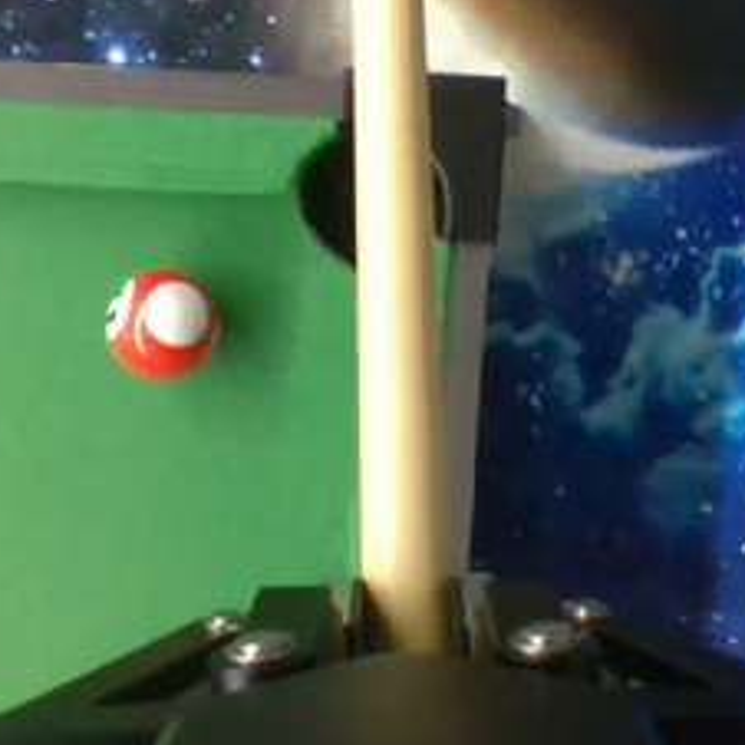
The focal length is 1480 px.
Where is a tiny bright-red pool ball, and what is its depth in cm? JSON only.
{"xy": [163, 311], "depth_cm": 33.1}
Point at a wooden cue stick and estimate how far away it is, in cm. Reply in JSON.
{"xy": [397, 159], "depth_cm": 18.3}
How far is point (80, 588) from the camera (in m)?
0.354
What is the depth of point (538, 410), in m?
0.407
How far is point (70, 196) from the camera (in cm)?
35.4
